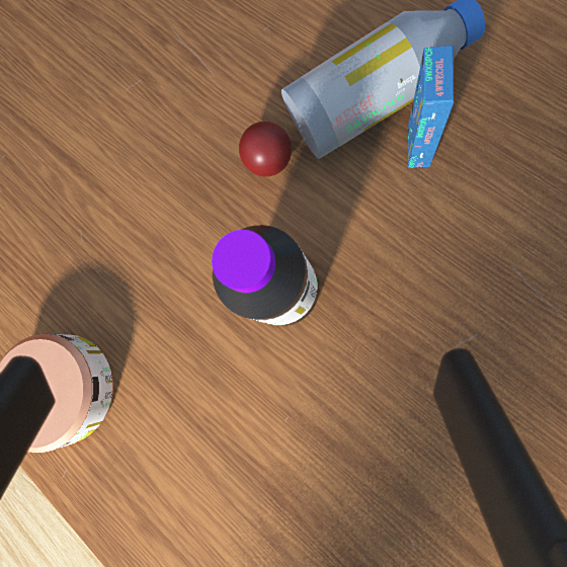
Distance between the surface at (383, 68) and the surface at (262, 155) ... 9.7 centimeters
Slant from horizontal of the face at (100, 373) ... 90 deg
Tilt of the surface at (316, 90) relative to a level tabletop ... 1 deg
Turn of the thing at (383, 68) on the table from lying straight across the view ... 29 deg
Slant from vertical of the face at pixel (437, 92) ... 90 deg
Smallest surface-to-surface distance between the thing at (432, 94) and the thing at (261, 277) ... 10.3 centimeters
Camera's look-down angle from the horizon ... 77 deg
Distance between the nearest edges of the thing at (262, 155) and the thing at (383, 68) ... 1.1 centimeters
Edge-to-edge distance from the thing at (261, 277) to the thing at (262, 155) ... 5.6 centimeters
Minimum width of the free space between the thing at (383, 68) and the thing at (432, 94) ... 0.5 centimeters
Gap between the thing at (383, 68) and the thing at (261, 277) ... 7.0 centimeters
